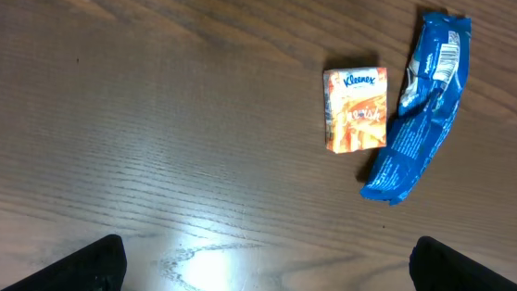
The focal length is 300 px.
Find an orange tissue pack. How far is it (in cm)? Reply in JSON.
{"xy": [355, 108], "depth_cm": 26.5}
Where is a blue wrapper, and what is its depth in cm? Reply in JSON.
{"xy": [416, 108], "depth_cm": 28.7}
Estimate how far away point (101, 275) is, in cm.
8.5
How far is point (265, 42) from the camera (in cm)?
26.8
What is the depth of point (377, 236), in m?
0.336
